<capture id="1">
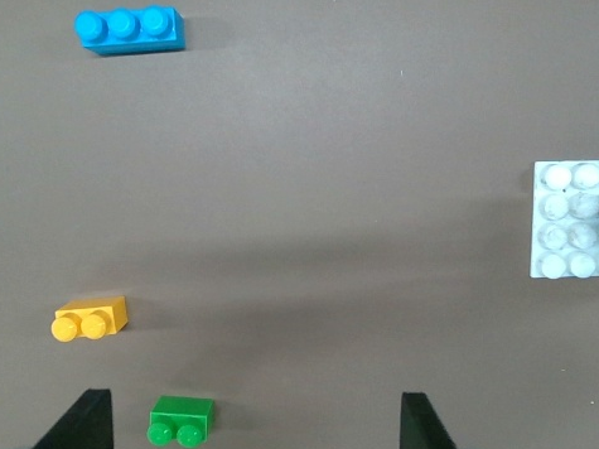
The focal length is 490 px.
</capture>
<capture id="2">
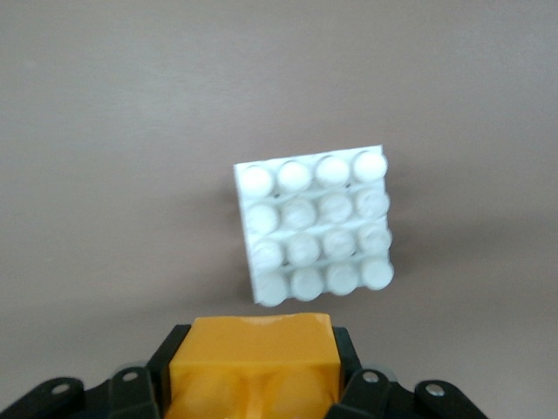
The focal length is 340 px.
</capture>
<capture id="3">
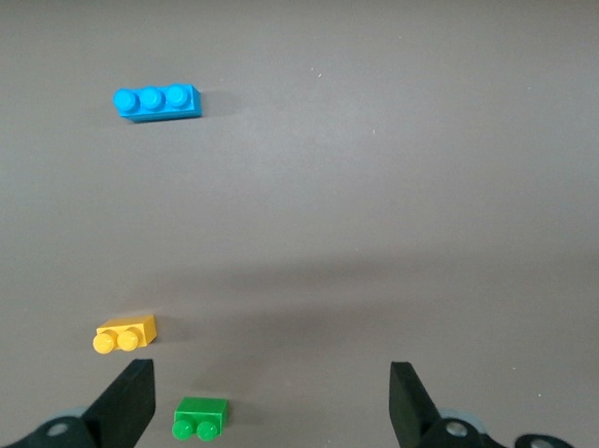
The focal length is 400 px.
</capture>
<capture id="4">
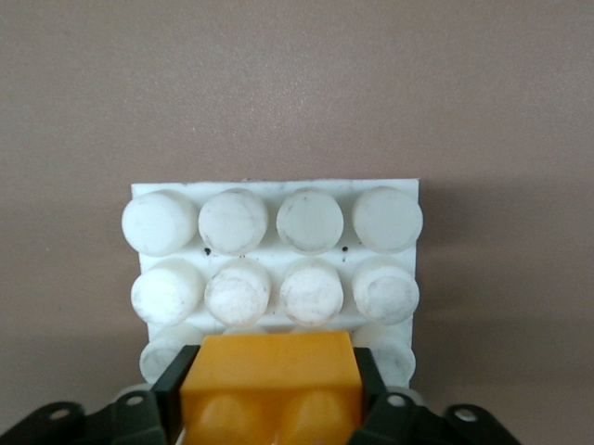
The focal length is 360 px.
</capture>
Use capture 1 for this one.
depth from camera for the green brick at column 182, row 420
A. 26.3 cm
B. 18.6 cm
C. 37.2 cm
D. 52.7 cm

D

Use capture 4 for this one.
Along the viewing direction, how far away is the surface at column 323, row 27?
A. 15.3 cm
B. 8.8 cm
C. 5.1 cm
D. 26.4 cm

A

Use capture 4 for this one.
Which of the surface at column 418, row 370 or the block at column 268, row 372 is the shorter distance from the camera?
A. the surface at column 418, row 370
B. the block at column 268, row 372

B

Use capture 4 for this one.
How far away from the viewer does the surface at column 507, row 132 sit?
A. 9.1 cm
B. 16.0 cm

B

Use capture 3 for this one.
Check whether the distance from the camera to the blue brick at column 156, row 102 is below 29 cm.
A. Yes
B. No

B

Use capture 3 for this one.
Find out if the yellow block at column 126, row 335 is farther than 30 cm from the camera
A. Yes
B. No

A

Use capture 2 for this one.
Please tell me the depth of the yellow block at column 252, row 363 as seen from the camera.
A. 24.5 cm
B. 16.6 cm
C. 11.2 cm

C

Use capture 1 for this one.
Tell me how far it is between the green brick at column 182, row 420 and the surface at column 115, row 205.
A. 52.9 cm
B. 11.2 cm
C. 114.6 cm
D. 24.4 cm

D

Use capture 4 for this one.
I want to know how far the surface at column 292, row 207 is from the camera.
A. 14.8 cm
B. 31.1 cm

A

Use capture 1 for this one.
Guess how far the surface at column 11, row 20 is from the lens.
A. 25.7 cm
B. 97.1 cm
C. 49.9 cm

C

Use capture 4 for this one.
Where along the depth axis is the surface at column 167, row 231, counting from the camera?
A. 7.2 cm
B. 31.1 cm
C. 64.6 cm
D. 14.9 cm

D

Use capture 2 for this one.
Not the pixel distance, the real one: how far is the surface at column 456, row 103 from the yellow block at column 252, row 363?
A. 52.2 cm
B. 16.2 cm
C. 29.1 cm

C

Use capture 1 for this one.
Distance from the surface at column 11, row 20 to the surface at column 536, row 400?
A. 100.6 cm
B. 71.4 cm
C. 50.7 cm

B

